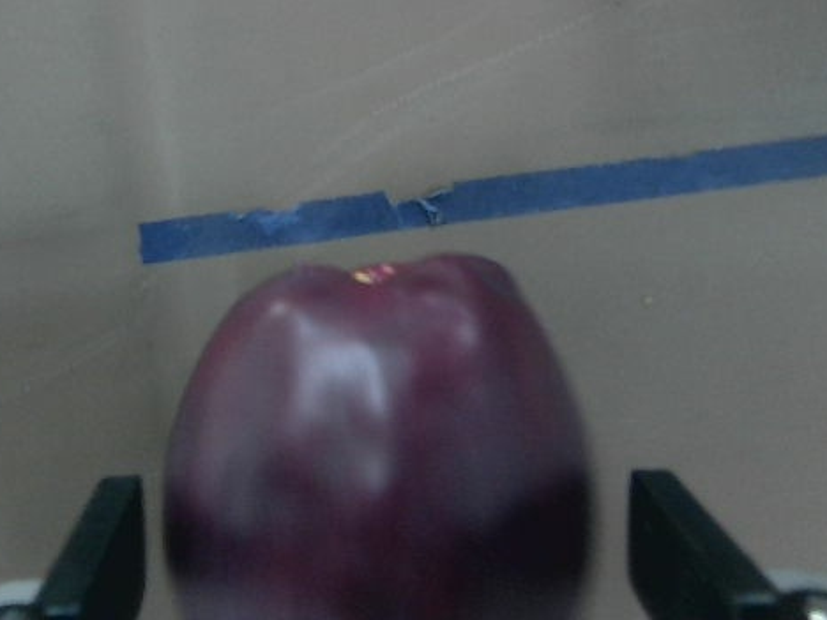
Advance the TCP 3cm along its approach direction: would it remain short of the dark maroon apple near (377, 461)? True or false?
false

